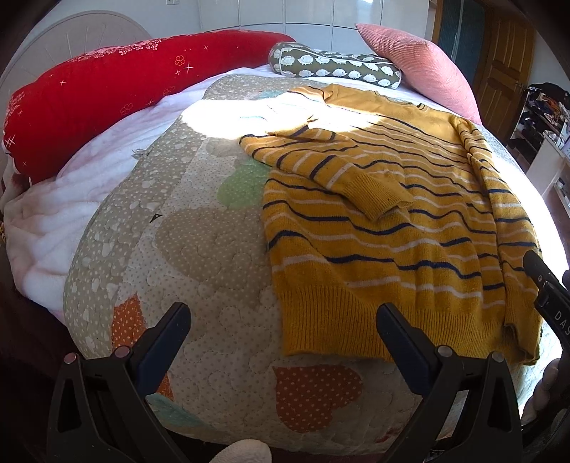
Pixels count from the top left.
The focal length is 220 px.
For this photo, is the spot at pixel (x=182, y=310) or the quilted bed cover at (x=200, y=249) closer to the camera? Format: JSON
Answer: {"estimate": "spot at pixel (x=182, y=310)"}
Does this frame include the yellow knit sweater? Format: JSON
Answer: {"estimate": true}
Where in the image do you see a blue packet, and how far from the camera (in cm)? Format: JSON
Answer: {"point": null, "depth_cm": null}
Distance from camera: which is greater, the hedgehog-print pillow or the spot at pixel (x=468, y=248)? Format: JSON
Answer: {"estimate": "hedgehog-print pillow"}
